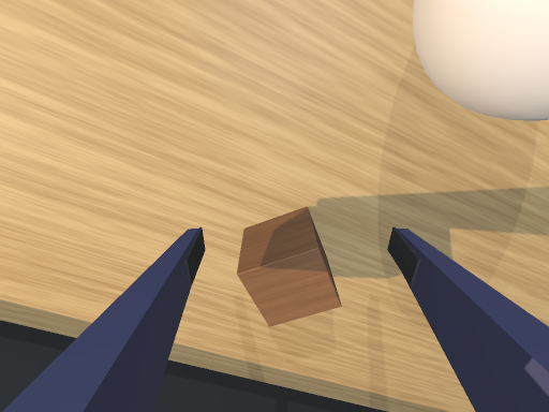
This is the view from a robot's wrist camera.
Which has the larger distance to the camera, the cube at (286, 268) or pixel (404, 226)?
Pixel (404, 226) is further.
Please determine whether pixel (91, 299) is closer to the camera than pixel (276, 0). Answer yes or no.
no
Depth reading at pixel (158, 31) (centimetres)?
I'd say 9.8 cm.
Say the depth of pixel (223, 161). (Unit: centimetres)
I'd estimate 12.3 cm.
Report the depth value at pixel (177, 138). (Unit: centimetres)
11.7 cm or so.
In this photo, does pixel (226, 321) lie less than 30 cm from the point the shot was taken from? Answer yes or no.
yes
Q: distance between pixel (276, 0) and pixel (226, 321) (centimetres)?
Best guess: 17.6 cm.
